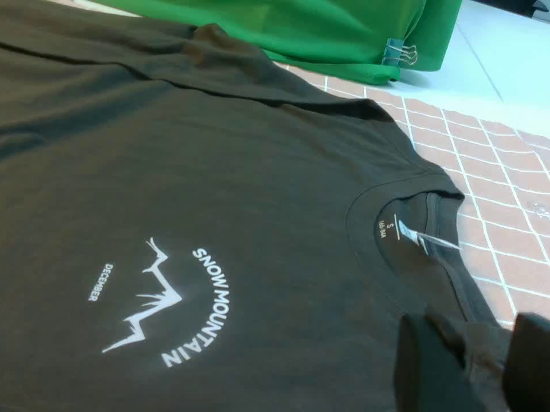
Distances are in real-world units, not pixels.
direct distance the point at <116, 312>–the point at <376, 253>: 7 inches
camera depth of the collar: 16 inches
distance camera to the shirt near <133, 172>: 15 inches
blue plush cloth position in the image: not found
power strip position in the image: power strip not visible
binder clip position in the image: <400, 52>
